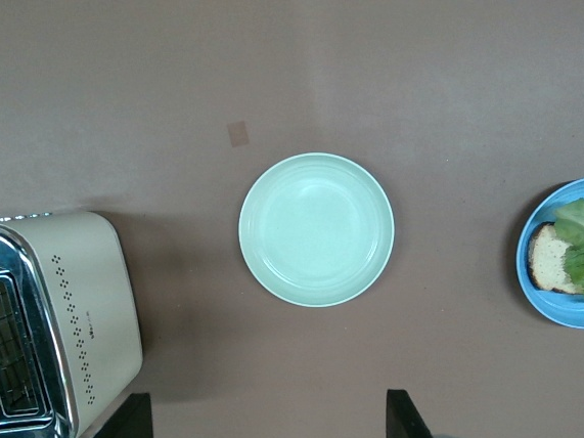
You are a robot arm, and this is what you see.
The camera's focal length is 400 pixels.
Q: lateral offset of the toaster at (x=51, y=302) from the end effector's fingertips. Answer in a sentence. The lateral move that lines the hand up with the toaster at (x=51, y=302) is 23.0 centimetres to the left.
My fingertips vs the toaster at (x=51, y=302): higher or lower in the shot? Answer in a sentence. The fingertips are lower in the shot.
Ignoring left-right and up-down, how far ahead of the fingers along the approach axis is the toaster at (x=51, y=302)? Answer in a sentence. The along-axis distance from the fingertips to the toaster at (x=51, y=302) works out to 22.0 centimetres.
